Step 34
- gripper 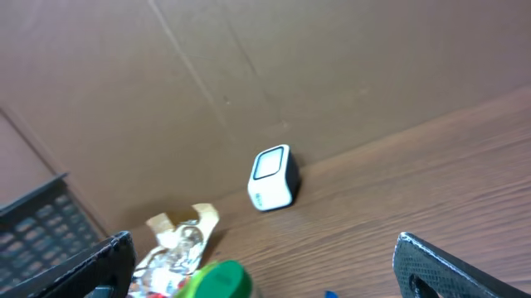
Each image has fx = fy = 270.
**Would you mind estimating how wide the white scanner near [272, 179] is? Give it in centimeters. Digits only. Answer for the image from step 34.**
12.0

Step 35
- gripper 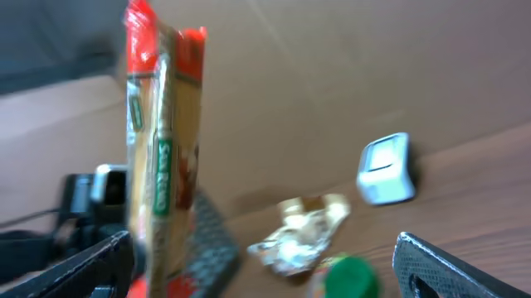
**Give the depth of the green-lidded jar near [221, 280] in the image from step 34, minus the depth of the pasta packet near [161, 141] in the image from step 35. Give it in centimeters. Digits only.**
8.5

